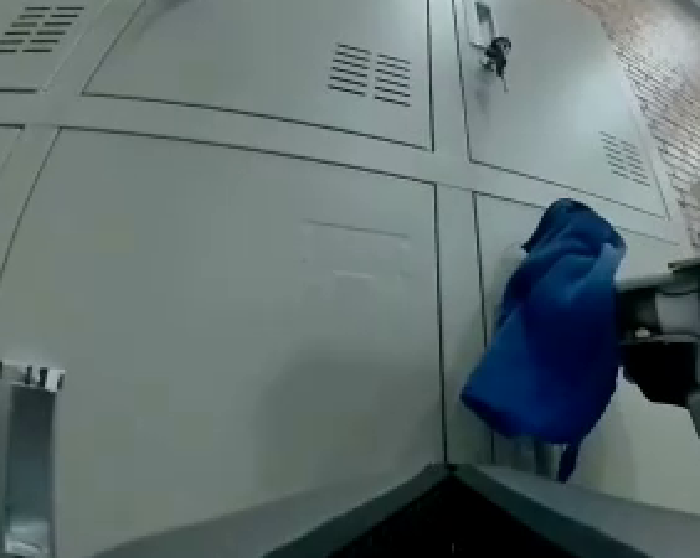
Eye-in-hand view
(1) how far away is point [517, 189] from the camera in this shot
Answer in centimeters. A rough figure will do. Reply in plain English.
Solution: Relative to the camera, point [517, 189] sits at a depth of 28 cm.
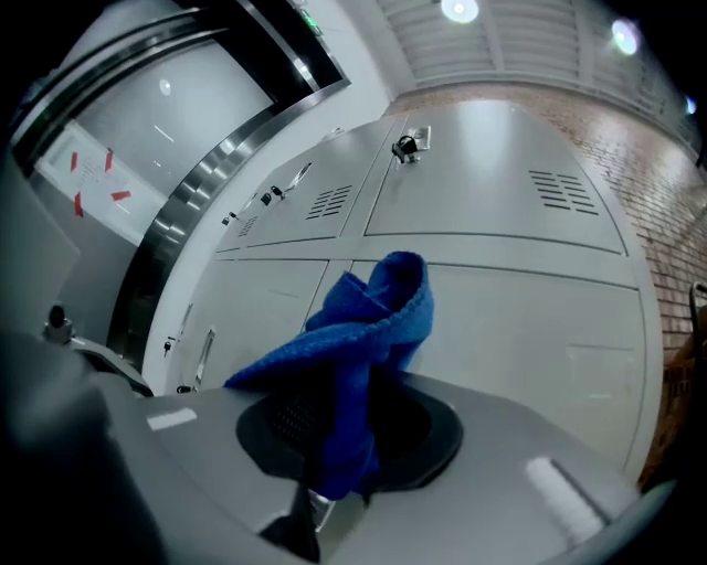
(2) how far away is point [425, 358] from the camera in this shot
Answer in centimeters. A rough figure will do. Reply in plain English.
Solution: Relative to the camera, point [425, 358] sits at a depth of 10 cm.
